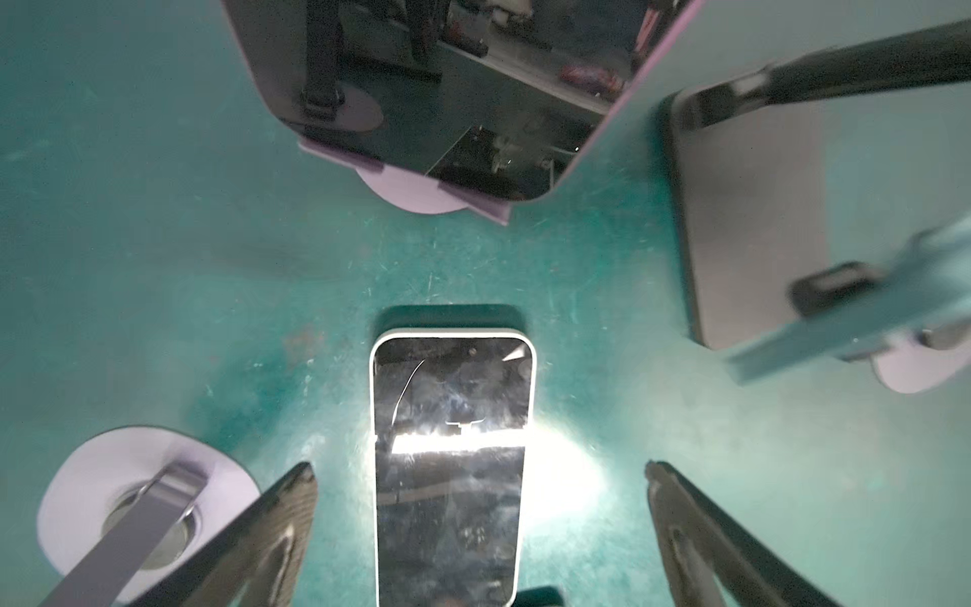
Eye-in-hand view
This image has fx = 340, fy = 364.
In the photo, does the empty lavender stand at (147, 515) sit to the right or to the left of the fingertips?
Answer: left
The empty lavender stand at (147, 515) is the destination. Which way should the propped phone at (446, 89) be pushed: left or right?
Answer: left
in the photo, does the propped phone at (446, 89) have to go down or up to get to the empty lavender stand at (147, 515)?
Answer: down
